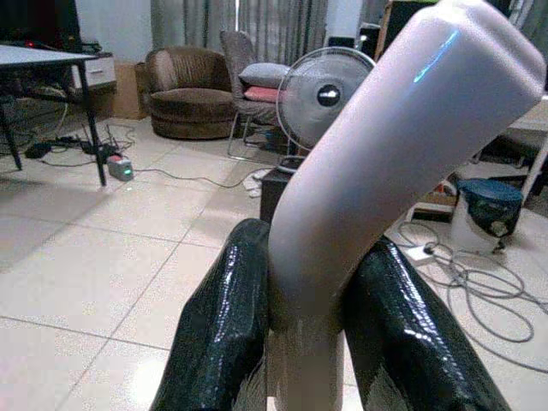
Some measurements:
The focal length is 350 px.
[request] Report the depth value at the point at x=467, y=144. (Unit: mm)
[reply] 62 millimetres.
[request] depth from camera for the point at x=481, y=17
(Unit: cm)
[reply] 6.0 centimetres.
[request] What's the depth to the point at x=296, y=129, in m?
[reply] 1.330 metres.
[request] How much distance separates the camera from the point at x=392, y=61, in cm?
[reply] 6.4 centimetres.
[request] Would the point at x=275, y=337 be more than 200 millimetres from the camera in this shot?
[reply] No.
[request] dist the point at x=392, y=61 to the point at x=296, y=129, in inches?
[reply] 50.9 inches.
